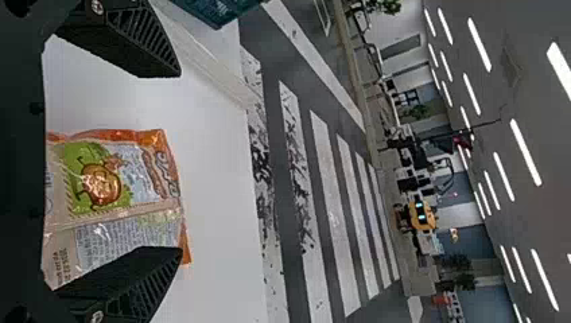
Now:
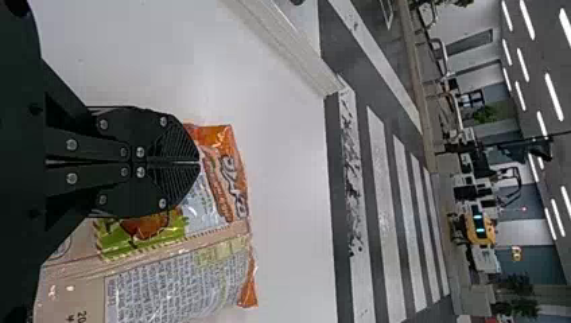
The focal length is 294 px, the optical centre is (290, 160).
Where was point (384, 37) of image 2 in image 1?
[323, 43]
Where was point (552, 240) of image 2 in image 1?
[482, 219]
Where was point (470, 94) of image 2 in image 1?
[407, 93]
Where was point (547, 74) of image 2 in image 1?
[465, 74]
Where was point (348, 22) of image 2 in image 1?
[286, 29]
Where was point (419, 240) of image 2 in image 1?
[368, 231]
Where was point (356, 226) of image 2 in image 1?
[306, 224]
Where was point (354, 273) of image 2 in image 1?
[307, 269]
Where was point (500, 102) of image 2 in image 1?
[432, 100]
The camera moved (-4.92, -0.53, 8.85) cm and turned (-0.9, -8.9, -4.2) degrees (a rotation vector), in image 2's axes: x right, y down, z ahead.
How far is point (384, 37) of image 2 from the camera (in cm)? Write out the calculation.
Same point in image 1: (323, 43)
Lens distortion: small
Corrected for the turn = (323, 43) rotated by (0.9, 8.9, 4.2) degrees = (380, 38)
Shift in x = 380 - 384 = -4 px, too small to triangulate
Estimated depth ≈ 489.5 cm
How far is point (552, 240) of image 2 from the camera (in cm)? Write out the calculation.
Same point in image 1: (482, 219)
Lens distortion: small
Corrected for the turn = (482, 219) rotated by (0.9, 8.9, 4.2) degrees = (549, 239)
Shift in x = 549 - 552 = -3 px, too small to triangulate
Estimated depth ≈ 1013.7 cm
